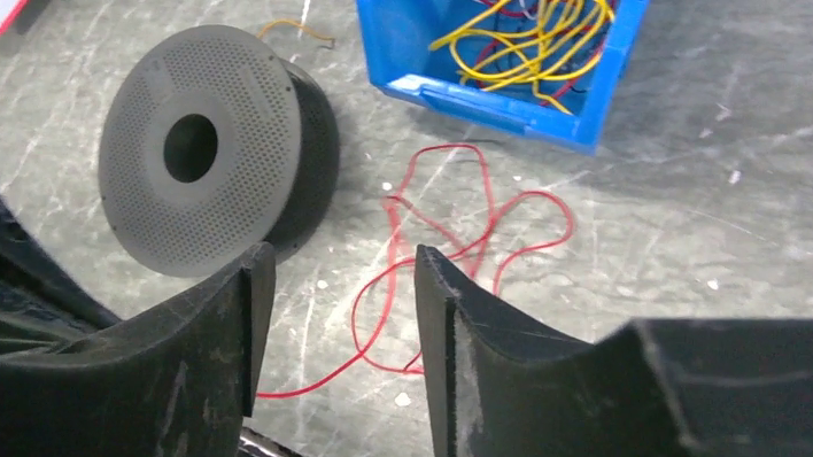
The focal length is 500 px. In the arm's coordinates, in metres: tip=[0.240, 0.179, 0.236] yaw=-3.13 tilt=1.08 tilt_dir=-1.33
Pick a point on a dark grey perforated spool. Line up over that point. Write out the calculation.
Dark grey perforated spool: pixel (217, 156)
Where the gripper would land: (480, 269)
Gap right in the image ~ -0.181 m
Gap up in the image ~ 0.084 m
Image right, in the arm's axes = (cos(yaw), sin(yaw)) = (cos(-3.13), sin(-3.13)) = (-1.000, -0.012)
Image up, in the arm's axes = (-sin(yaw), cos(yaw)) = (0.012, -1.000)
Move = gap right * image right + gap up * image up = -0.181 * (-1.000, -0.012) + 0.084 * (0.012, -1.000) = (0.182, -0.082) m
Target = tip + move = (0.240, 0.179) + (0.182, -0.082) = (0.422, 0.097) m
Length of the move = sqrt(0.182**2 + (-0.082)**2) = 0.200 m
Already lined up (within 0.02 m)? 0.200 >= 0.02, so no
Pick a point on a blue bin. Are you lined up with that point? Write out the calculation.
Blue bin: pixel (413, 2)
Where the gripper would land: (480, 269)
Gap right in the image ~ -0.027 m
Gap up in the image ~ 0.177 m
Image right, in the arm's axes = (cos(yaw), sin(yaw)) = (cos(-3.13), sin(-3.13)) = (-1.000, -0.012)
Image up, in the arm's axes = (-sin(yaw), cos(yaw)) = (0.012, -1.000)
Move = gap right * image right + gap up * image up = -0.027 * (-1.000, -0.012) + 0.177 * (0.012, -1.000) = (0.029, -0.177) m
Target = tip + move = (0.240, 0.179) + (0.029, -0.177) = (0.269, 0.002) m
Length of the move = sqrt(0.029**2 + (-0.177)**2) = 0.179 m
Lined up (within 0.02 m)? 0.179 >= 0.02, so no
